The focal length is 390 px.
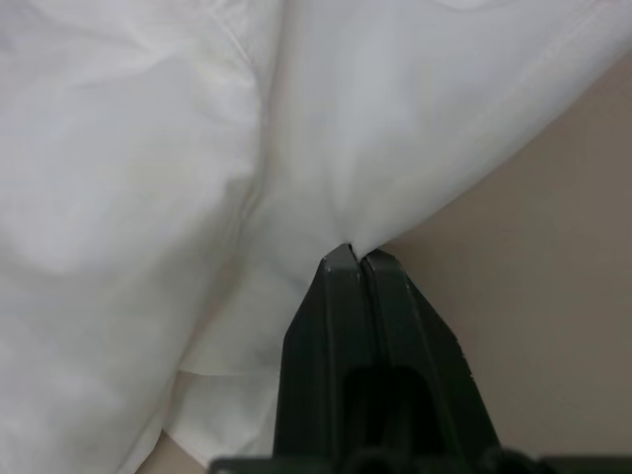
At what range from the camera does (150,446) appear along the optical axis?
0.115m

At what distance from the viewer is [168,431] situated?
116mm

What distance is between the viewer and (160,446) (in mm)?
116

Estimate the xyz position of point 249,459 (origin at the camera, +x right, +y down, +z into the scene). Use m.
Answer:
(-0.009, 0.030, 0.052)

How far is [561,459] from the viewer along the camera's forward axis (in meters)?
0.055

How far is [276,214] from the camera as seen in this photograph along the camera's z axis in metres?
0.101

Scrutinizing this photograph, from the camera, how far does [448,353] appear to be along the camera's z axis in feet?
0.218

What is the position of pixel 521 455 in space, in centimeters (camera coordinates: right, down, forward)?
(3.1, 3.3, 5.8)

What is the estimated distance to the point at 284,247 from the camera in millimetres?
100

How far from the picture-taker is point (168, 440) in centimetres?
11.6

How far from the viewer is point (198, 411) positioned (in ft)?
0.373
